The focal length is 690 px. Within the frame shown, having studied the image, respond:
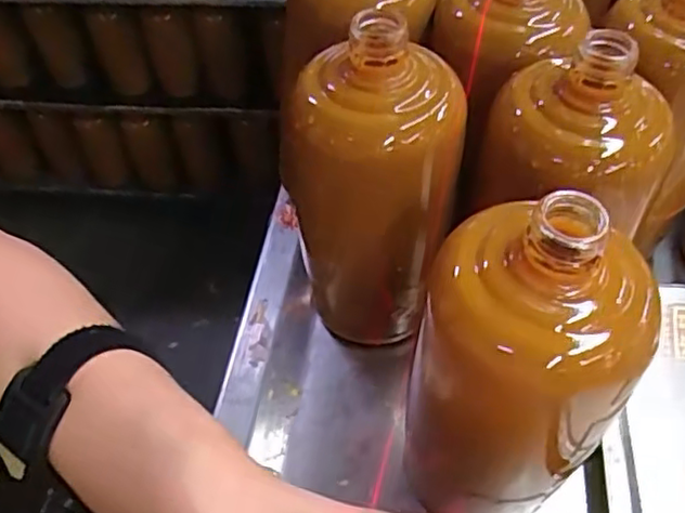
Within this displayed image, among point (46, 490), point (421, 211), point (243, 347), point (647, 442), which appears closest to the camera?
point (46, 490)

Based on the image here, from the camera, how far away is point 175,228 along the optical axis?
55.08 inches

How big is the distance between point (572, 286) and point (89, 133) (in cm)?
120.8

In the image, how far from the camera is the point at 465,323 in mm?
245

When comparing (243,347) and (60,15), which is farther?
(60,15)

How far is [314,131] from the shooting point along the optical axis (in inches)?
11.93

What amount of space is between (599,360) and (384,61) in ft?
0.491

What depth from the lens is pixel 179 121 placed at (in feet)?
3.989

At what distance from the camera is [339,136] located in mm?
302

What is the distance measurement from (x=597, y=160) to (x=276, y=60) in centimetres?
87.1

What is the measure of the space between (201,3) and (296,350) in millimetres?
811

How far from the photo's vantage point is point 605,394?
235 millimetres

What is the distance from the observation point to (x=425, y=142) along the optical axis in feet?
0.988

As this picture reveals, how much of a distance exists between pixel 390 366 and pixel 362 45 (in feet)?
0.624

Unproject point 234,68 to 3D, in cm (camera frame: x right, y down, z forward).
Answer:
(-17.6, -30.9, 113.4)

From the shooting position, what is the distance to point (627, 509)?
345mm

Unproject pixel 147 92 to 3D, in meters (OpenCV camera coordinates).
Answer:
(-0.335, -0.285, 1.200)

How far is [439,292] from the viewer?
26.4cm

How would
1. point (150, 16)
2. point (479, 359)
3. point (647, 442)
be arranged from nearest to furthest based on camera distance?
point (479, 359) < point (647, 442) < point (150, 16)

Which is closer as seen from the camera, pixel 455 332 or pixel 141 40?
pixel 455 332

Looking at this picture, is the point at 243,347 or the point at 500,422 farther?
the point at 243,347

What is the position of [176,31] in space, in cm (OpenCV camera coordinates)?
(-26.7, -36.2, 111.3)

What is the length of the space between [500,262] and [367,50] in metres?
0.110
